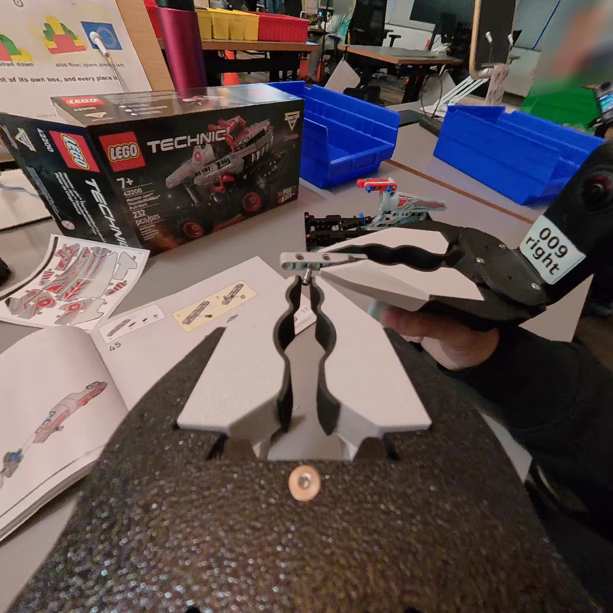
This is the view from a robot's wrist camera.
[request] Report the depth value at the booklet at (159, 335). Report lengths in cm. Number only.
[reply] 24.8
[request] Report the depth value at the spot at pixel (71, 6). Report lengths in cm. Number only.
[reply] 27.7
[request] Report the depth value at the spot at pixel (162, 117). Report lengths in cm. Number only.
[reply] 24.8
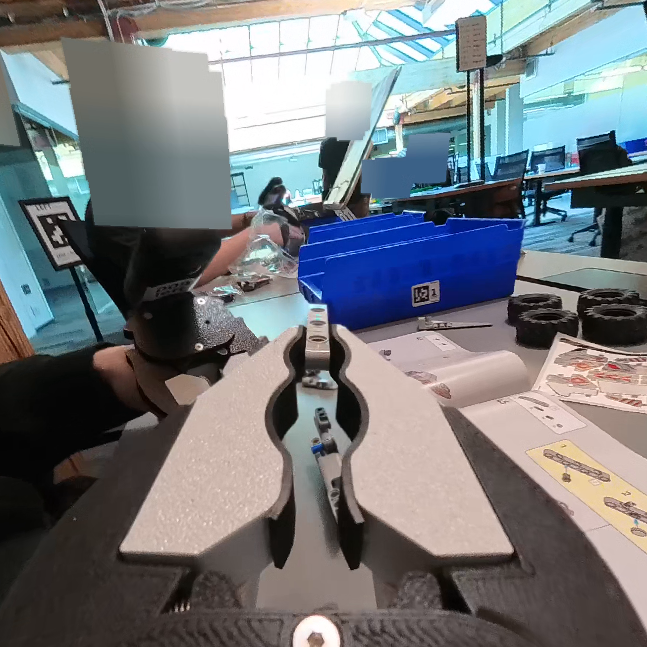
[request] Report the depth value at the spot at pixel (107, 367). Report lengths in cm. Number only.
[reply] 32.6
[request] Report the depth value at the sticker sheet at (629, 374). Report lengths in cm. Number only.
[reply] 33.0
[request] Report the depth value at the light grey beam at (316, 351). Report lengths in cm. Number only.
[reply] 12.3
